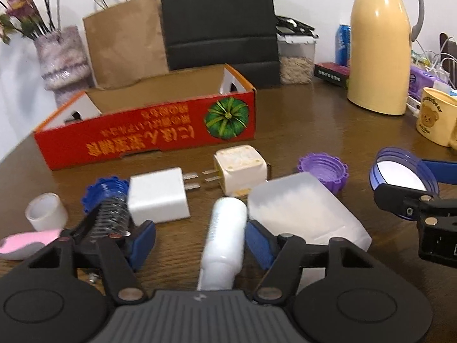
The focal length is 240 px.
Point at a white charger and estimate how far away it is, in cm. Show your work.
Location: (157, 196)
Edge pixels: (127, 202), (185, 192)
Size in pixels = sqrt((185 - 127)^2 + (202 - 192)^2) = 59 px
Real size ≈ 5.1 cm
Distance from the camera = focal length * real size / size in pixels = 240 * 5.1 / 59 = 20.7 cm
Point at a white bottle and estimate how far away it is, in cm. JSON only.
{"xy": [222, 254], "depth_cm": 13.0}
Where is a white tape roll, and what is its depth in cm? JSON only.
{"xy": [52, 214], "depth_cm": 20.6}
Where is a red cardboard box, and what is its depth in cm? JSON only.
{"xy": [187, 108], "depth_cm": 28.8}
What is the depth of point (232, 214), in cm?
16.0
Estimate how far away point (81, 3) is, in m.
0.47
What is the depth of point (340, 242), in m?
0.08
